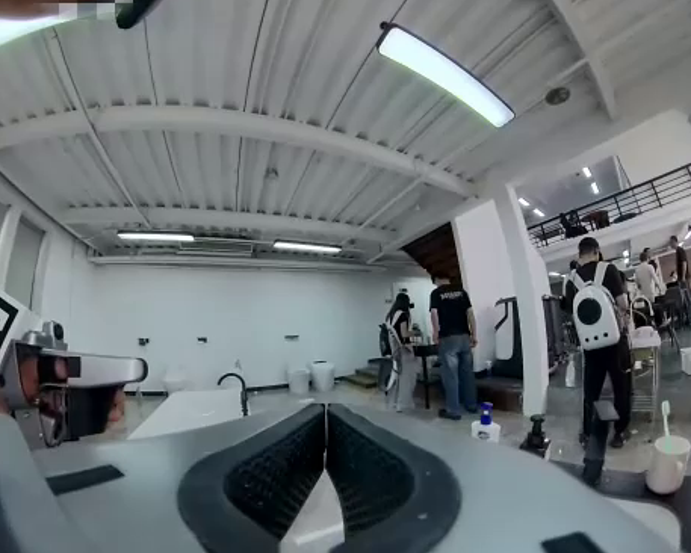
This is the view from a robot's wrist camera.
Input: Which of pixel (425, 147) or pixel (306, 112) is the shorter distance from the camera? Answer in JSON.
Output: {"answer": "pixel (306, 112)"}
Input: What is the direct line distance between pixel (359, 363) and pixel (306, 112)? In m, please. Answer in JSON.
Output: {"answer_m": 4.64}
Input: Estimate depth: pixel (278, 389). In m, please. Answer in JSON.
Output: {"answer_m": 3.98}
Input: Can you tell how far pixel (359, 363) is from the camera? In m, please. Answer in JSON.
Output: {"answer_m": 4.89}
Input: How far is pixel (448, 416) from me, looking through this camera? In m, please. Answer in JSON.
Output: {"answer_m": 2.22}
